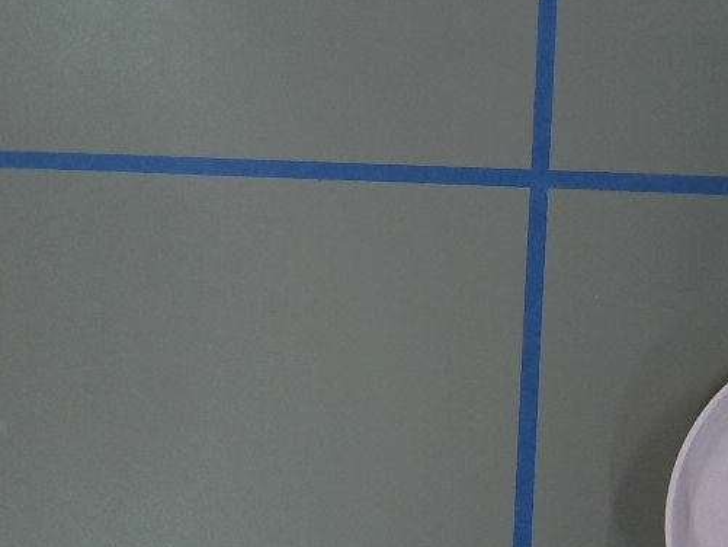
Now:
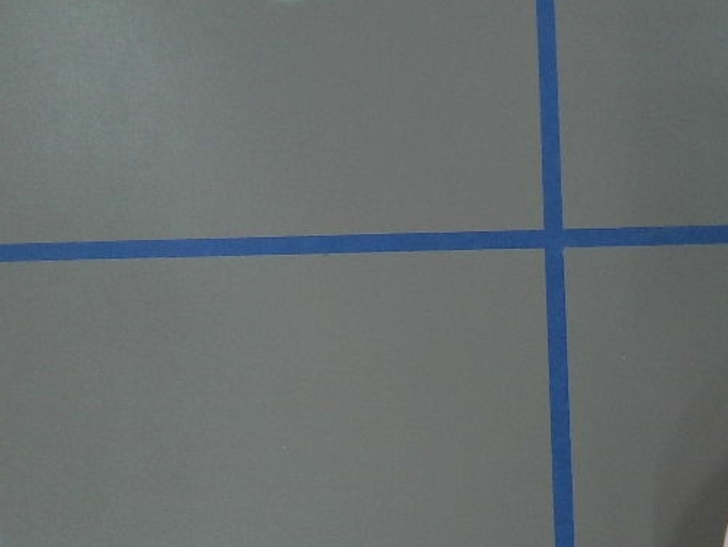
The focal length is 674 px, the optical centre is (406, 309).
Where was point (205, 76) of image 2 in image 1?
out of view
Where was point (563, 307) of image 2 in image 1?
[543, 245]
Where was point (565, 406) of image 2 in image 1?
[537, 339]
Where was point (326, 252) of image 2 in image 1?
[320, 178]
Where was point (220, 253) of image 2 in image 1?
[219, 173]
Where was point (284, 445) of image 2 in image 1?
[270, 359]
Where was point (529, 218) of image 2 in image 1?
[518, 158]
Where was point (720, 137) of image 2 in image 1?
[710, 88]
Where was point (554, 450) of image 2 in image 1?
[523, 379]
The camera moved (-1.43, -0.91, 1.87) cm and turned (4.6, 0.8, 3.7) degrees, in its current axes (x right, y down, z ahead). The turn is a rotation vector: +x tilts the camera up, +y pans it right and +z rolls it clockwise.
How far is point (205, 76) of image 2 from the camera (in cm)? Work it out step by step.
Match in image 1: out of view, so can't triangulate
Estimated depth: about 37.8 cm
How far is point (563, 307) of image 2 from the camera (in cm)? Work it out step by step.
Match in image 1: (543, 245)
Lens distortion: small
With the camera's turn undone = (543, 245) rotated by (-4.6, -0.8, -3.7) degrees = (530, 291)
Parallax in x = 530 - 563 = -33 px
Pixels from centre = 530 - 406 = 124 px
Depth = (focal length * move right - pixels from centre * move ahead) / parallax = (674 * (-1.43) - 124 * 1.87) / (-33) = (-963.82 - 231.88) / (-33) = -1195.7 / (-33) = 36.2 cm
